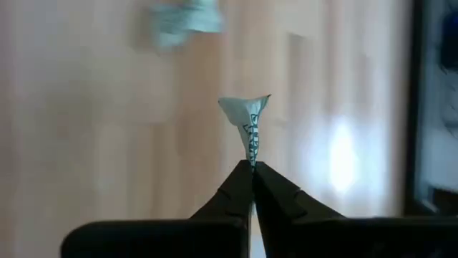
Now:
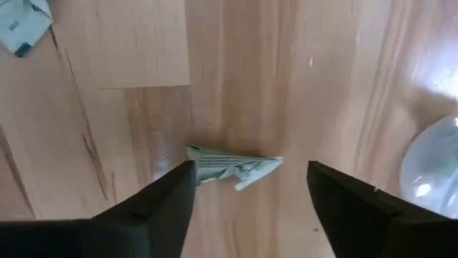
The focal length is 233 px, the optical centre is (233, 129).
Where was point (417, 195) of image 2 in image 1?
out of view
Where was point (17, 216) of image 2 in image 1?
out of view
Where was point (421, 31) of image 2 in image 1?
[165, 167]
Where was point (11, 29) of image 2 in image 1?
out of view
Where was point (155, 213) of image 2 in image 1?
on the gripper
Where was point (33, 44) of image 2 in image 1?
out of view
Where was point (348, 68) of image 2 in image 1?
[90, 208]
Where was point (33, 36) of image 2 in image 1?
out of view
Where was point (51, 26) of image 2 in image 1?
out of view
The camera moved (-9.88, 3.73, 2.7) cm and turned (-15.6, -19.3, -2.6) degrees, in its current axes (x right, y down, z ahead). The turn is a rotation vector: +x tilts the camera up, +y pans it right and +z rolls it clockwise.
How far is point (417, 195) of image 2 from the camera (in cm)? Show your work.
Same point in image 1: out of view, so can't triangulate
Estimated depth ~ 16.9 cm
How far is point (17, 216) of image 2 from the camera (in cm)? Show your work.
Same point in image 1: out of view, so can't triangulate
Estimated depth ~ 12.7 cm
